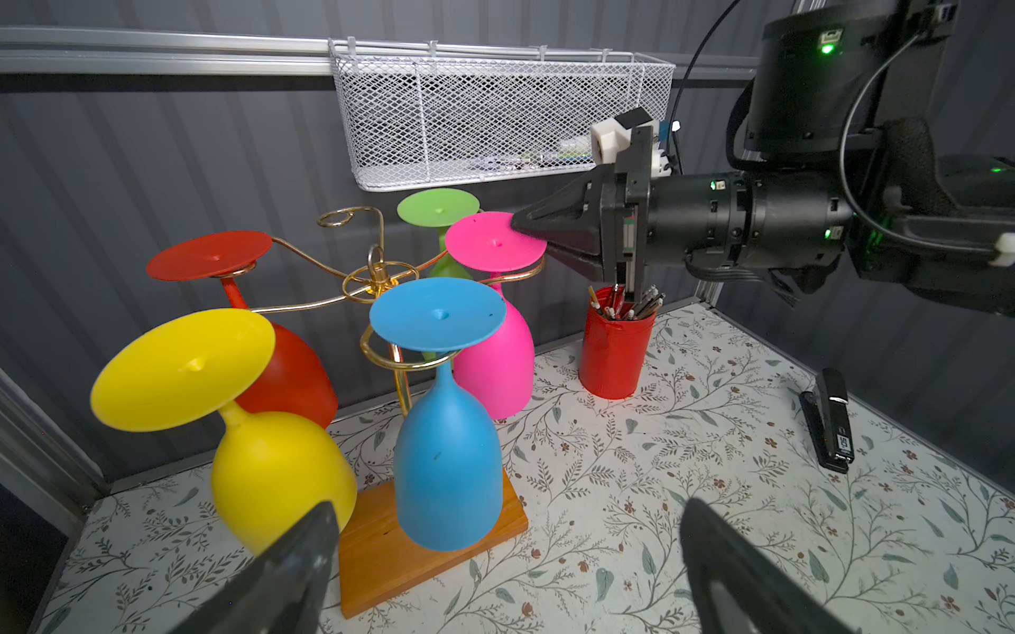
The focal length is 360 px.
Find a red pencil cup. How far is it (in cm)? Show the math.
Pixel: (615, 346)
Opposite edges: (582, 348), (644, 357)
Apparent size = √((644 - 582)² + (357 - 348)²) = 63 px
True size ≈ 9.9 cm
Depth = focal length × true size / apparent size = 360 × 9.9 / 63 = 56.6 cm
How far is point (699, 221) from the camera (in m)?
0.217
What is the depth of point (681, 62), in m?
0.556
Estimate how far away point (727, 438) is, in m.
0.554
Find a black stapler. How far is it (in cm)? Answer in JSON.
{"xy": [822, 403], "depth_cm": 55.5}
